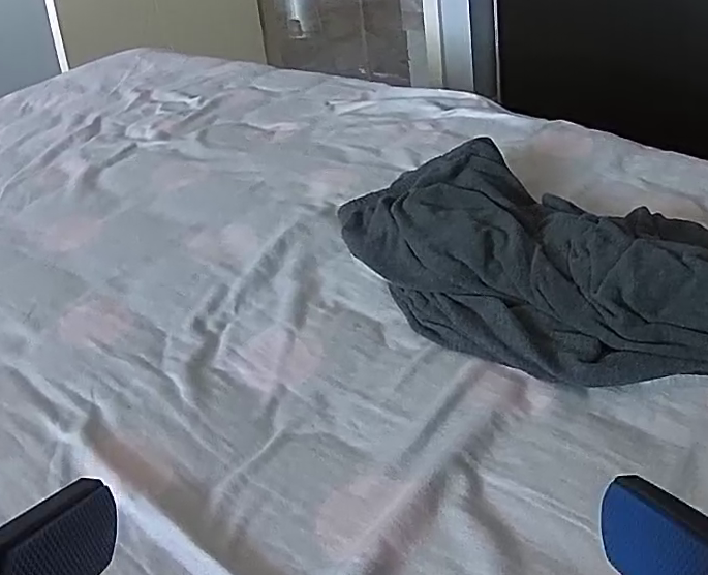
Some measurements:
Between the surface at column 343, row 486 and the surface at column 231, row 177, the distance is 485 mm.
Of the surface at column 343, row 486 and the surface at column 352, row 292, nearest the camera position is the surface at column 343, row 486.
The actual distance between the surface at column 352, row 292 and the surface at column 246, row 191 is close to 237 mm.
